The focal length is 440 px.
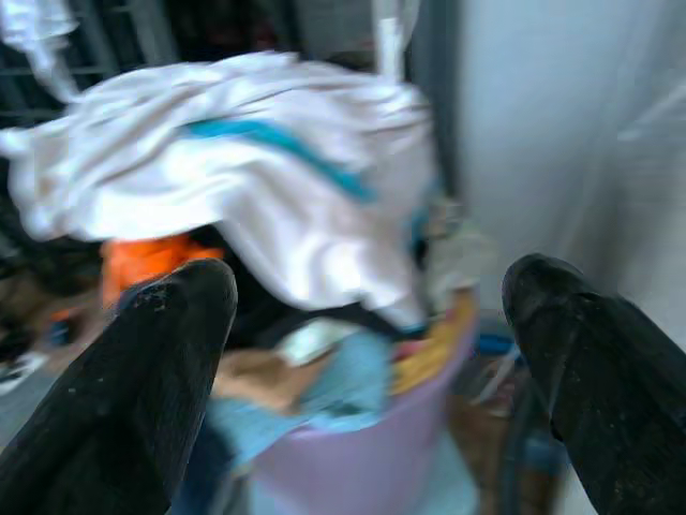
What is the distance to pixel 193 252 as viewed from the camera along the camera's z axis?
1.154 ft

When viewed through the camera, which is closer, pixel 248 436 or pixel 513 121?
pixel 248 436

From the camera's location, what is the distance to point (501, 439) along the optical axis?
921 mm

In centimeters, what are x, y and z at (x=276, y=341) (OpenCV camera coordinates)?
(-5.5, 6.6, 34.1)

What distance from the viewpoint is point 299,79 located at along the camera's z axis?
14.30 inches

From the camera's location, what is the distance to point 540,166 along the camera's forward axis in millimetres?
871

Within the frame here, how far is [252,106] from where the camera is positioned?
34.8 centimetres

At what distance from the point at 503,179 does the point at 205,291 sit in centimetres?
91.4

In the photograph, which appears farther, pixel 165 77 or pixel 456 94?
pixel 456 94

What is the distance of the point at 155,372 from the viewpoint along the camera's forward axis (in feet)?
0.205

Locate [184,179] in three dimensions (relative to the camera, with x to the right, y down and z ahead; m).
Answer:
(-0.116, -0.055, 0.312)

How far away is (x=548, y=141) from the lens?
0.854 meters

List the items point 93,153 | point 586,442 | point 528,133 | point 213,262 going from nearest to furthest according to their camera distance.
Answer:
point 586,442 < point 213,262 < point 93,153 < point 528,133

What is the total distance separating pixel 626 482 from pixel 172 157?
0.325 meters

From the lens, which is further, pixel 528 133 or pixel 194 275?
pixel 528 133

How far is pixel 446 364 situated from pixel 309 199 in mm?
191

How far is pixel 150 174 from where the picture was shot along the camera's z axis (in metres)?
0.315

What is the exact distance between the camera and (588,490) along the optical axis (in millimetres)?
72

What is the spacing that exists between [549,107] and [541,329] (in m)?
0.885

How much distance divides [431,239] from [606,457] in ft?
1.207

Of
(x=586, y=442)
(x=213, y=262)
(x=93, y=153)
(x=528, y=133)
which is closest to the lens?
(x=586, y=442)

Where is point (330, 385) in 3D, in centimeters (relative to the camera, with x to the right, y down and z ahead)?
(-1.3, 10.2, 34.5)

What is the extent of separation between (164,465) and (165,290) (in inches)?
1.12
